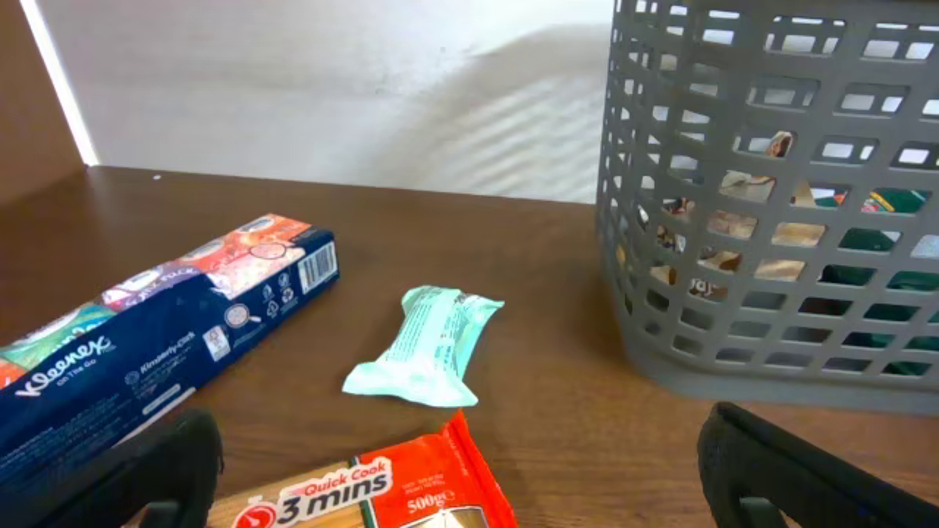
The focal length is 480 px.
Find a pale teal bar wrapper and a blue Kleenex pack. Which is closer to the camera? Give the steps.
Pale teal bar wrapper: at (426, 345), depth ≈ 31.2 cm
Blue Kleenex pack: at (147, 345), depth ≈ 28.1 cm
Comparison: 28.1 < 31.2
Answer: blue Kleenex pack
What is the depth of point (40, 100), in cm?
56.1
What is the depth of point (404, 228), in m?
0.528
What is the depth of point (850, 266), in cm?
24.4
